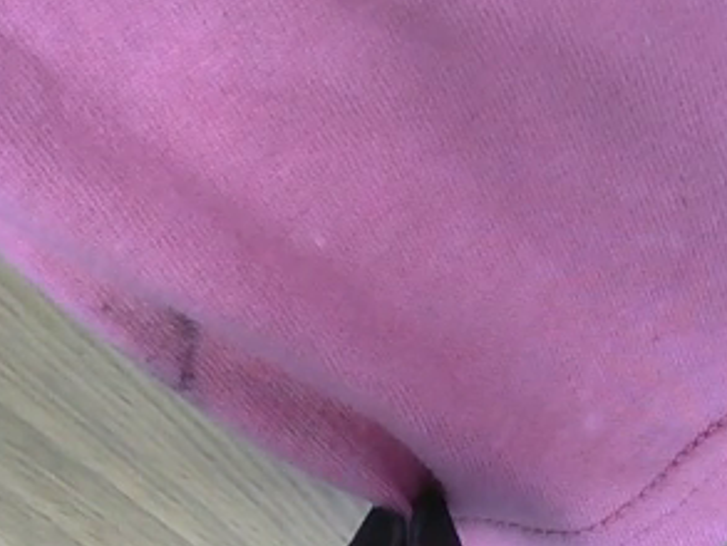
Please give distance of the spot at column 261, row 445 from the spot at column 73, row 519. (in centimeters) Round it. Spell it out.
Answer: Four centimetres.
Any idea how far the spot at column 231, row 239 is from the spot at column 606, row 249 in centimeters? Round it. Spell it out.
Answer: Five centimetres.
Does the camera see the spot at column 261, row 445 from a shorter distance than the spot at column 217, row 227?
Answer: No.
how far the spot at column 440, row 217 from the spot at column 1, row 284
(in centimeters) Round it. Spell it out.
Answer: Six centimetres.
